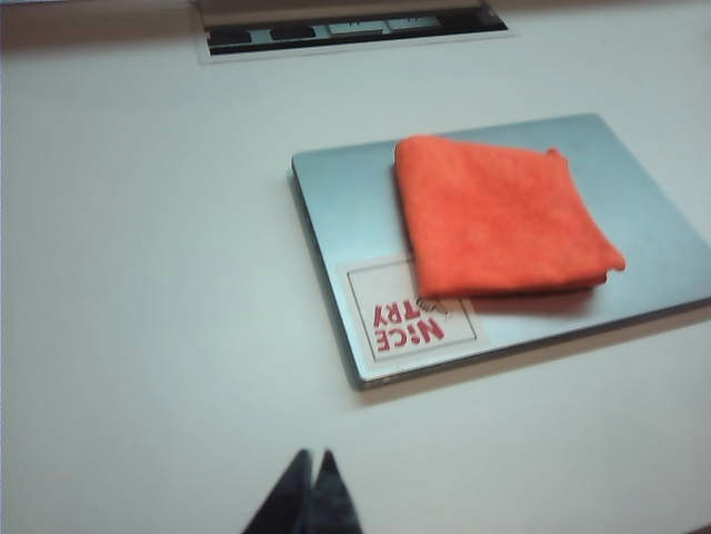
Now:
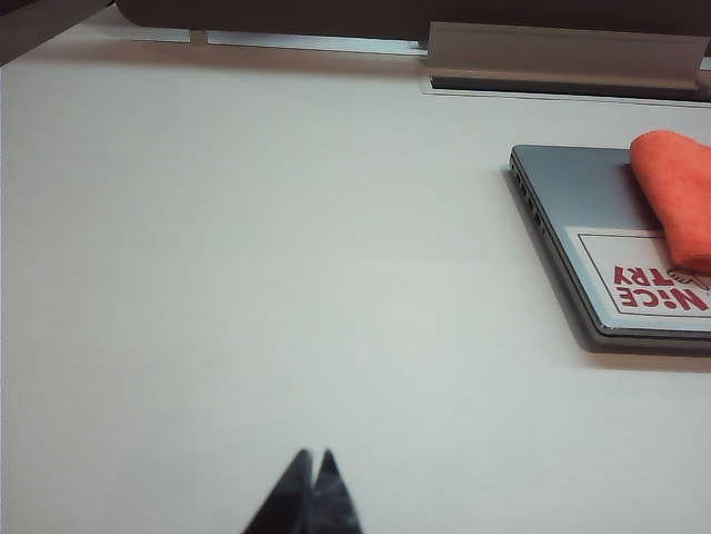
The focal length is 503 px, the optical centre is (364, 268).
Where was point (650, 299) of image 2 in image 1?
[400, 338]
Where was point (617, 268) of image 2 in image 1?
[377, 308]
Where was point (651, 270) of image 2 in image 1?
[404, 303]
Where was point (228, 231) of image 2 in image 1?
[8, 334]
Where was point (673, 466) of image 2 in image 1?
[412, 489]
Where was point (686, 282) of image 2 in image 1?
[430, 309]
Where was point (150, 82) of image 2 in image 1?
out of view
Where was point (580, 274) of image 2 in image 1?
[347, 323]
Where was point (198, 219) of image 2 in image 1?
out of view
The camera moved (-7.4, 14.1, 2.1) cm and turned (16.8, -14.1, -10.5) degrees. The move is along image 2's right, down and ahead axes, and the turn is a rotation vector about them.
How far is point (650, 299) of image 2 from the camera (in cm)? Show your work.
In image 1: (400, 338)
Lens distortion: small
Corrected for the turn = (400, 338) rotated by (-16.8, 14.1, 10.5) degrees = (509, 526)
Shift in y = 526 − 299 = 227 px
Pixels from centre = 526 − 268 = 258 px
Depth = (focal length × move down − pixels from centre × move ahead) ÷ shift = (503 × 14.1 − 258 × 2.1) ÷ 227 = (7092.3 − 541.8) ÷ 227 = 6550.5 ÷ 227 = 28.9 cm
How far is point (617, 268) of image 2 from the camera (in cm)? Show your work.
In image 1: (377, 308)
Lens distortion: small
Corrected for the turn = (377, 308) rotated by (-16.8, 14.1, 10.5) degrees = (487, 483)
Shift in y = 483 − 268 = 215 px
Pixels from centre = 483 − 268 = 215 px
Depth = (focal length × move down − pixels from centre × move ahead) ÷ shift = (503 × 14.1 − 215 × 2.1) ÷ 215 = (7092.3 − 451.5) ÷ 215 = 6640.8 ÷ 215 = 30.9 cm
